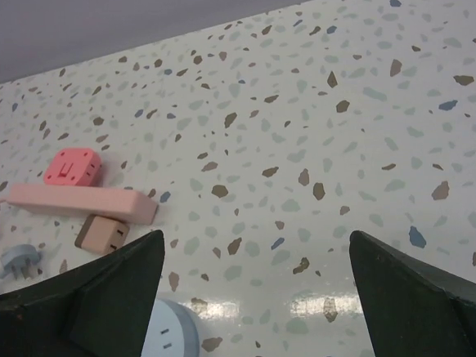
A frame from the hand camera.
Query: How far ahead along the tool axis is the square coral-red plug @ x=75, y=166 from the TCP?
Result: roughly 0.207 m
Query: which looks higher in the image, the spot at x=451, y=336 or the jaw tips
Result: the jaw tips
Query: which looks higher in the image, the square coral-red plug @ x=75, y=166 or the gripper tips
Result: the square coral-red plug @ x=75, y=166
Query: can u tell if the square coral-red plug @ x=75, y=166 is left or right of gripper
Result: left
